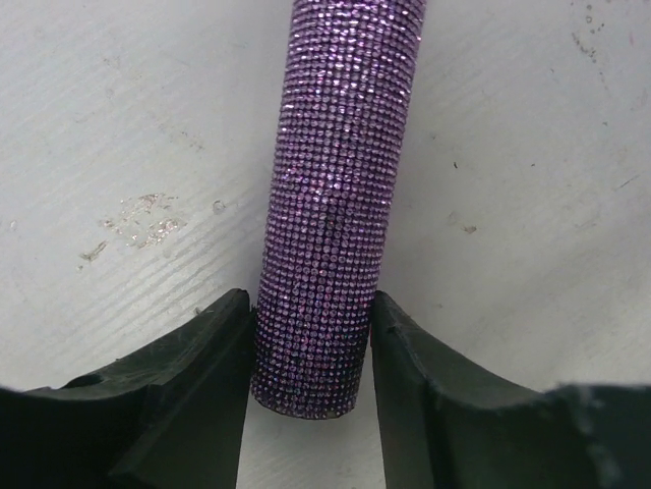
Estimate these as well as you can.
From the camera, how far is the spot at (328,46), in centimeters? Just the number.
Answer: 11.4
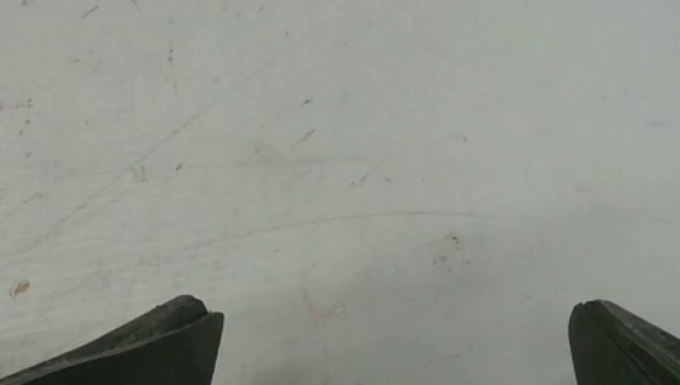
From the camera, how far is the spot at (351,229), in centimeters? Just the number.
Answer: 21.3
